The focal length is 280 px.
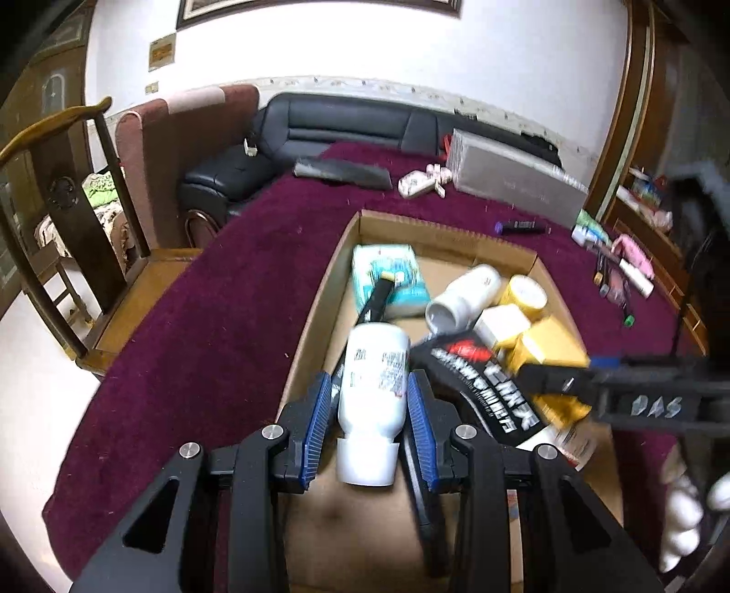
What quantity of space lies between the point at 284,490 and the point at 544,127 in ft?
6.523

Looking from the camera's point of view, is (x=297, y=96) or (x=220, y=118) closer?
(x=220, y=118)

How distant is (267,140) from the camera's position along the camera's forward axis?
1.223 m

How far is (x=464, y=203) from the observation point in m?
0.420

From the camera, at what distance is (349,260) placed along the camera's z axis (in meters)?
0.233

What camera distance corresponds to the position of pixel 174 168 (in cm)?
87.1

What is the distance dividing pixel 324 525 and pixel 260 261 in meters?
0.209

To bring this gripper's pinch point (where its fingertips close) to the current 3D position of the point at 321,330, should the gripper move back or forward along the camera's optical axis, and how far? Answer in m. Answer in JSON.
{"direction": "forward", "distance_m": 0.041}

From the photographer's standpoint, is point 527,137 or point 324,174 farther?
point 527,137

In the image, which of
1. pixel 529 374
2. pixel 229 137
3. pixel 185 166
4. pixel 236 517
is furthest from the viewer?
pixel 229 137

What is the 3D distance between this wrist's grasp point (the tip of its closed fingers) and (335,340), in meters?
0.064

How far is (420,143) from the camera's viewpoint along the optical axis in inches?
47.95

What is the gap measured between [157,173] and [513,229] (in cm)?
121.6

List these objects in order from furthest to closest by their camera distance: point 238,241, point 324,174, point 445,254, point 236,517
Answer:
point 324,174 > point 445,254 > point 238,241 > point 236,517

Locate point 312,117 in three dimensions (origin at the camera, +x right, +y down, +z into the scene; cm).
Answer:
(-28.0, -99.6, 118.6)

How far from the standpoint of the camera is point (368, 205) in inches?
13.93

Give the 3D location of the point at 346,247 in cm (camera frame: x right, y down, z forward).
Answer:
(-1.6, -5.0, 22.5)

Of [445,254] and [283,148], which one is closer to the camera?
[445,254]

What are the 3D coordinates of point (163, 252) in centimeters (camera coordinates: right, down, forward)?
(-57.6, -16.0, 63.0)

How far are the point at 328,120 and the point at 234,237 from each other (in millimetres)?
1300

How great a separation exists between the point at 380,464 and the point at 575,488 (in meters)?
0.078

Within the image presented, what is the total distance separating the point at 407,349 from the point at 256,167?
1317mm

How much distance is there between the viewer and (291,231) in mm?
277

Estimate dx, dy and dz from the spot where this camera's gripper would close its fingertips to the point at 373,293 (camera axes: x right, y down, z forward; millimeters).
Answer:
(5, -45, 59)

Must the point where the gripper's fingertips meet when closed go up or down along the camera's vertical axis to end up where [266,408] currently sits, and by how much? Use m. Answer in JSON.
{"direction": "down", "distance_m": 0.022}

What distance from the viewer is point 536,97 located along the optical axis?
3.546 feet

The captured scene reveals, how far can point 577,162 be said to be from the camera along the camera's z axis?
4.200ft
